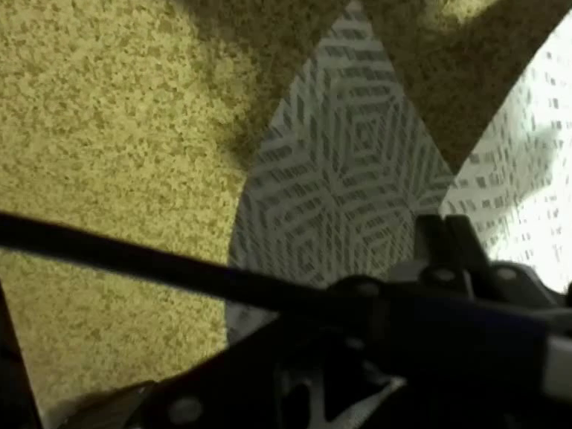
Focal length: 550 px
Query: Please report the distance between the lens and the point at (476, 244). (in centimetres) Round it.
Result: 14 cm
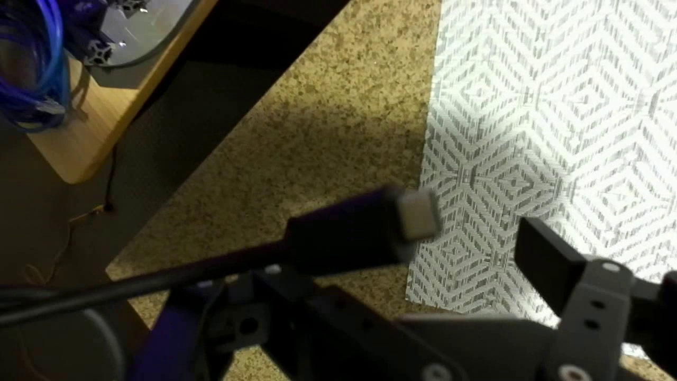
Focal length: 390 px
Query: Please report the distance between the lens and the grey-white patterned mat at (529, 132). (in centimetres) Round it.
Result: 28 cm
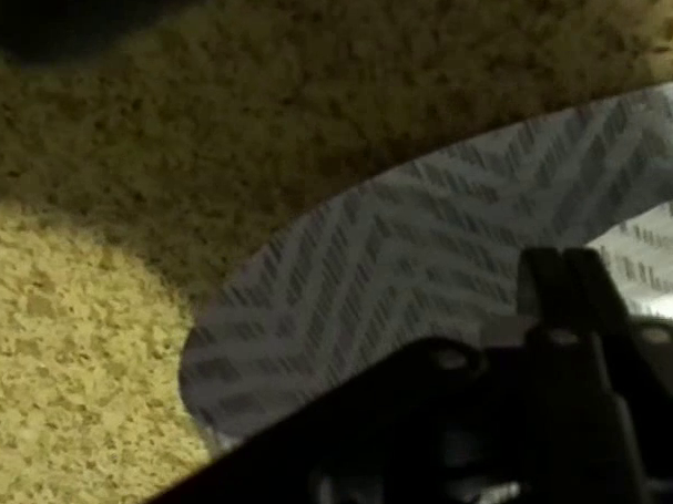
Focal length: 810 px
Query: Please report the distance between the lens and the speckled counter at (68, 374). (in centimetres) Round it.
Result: 29 cm
